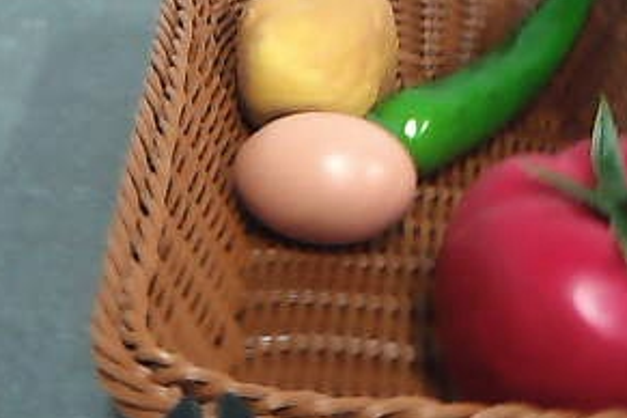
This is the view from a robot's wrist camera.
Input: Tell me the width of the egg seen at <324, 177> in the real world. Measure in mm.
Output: 60 millimetres
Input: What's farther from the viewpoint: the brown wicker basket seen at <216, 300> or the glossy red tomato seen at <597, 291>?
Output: the brown wicker basket
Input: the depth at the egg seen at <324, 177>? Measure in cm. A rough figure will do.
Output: 31 centimetres
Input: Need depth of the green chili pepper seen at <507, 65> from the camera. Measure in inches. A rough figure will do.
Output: 15 inches
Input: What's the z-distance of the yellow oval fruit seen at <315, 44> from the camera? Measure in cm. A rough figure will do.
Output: 35 centimetres
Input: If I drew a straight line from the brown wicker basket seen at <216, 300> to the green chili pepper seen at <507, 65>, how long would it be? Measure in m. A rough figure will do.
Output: 0.17 metres
